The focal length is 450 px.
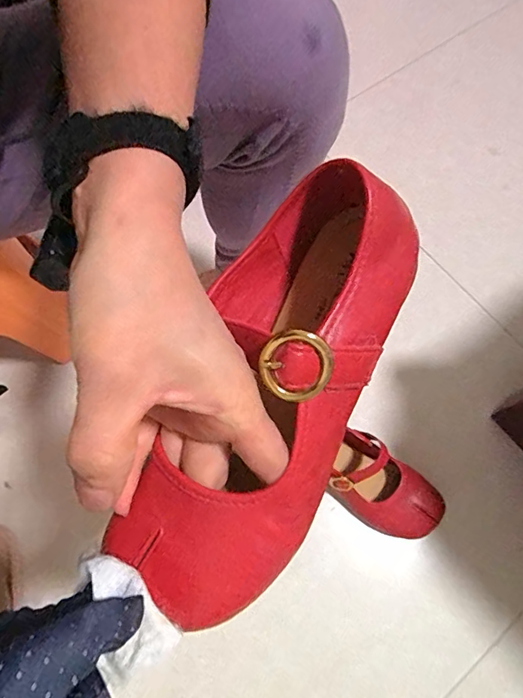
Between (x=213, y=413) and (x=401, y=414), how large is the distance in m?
0.617

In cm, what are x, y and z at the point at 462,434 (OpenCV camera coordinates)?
(32.3, 13.8, 72.9)

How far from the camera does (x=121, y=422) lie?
15.7cm

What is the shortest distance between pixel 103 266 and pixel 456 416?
2.283 feet

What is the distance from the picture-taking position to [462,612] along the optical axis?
2.044ft

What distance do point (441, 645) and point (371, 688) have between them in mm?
110

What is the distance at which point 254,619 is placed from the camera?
0.598 metres

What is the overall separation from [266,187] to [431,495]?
18.52 inches

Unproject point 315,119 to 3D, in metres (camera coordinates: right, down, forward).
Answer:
(0.040, -0.169, 0.335)

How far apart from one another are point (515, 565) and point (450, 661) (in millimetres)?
164

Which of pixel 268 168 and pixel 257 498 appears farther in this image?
pixel 268 168

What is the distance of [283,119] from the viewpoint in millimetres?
323

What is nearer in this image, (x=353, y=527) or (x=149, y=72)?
(x=149, y=72)

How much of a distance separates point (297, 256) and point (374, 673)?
1.911ft

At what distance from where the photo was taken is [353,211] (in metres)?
0.225

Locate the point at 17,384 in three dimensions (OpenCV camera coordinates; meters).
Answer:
(-0.373, 0.053, 0.694)

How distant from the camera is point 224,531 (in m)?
0.208

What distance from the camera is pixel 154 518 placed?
8.62 inches

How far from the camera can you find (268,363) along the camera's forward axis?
192mm

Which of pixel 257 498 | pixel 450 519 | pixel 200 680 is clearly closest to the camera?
pixel 257 498

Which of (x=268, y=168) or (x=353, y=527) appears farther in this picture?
(x=353, y=527)

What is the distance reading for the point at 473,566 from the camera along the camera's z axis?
0.670 m

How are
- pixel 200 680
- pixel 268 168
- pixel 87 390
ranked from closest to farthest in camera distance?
1. pixel 87 390
2. pixel 268 168
3. pixel 200 680
